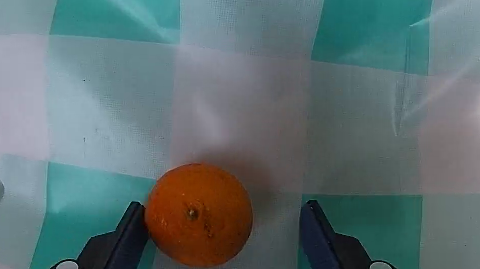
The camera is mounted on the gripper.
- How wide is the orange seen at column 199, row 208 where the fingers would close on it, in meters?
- approx. 0.037 m
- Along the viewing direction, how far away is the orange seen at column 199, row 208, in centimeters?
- approx. 9.8 cm
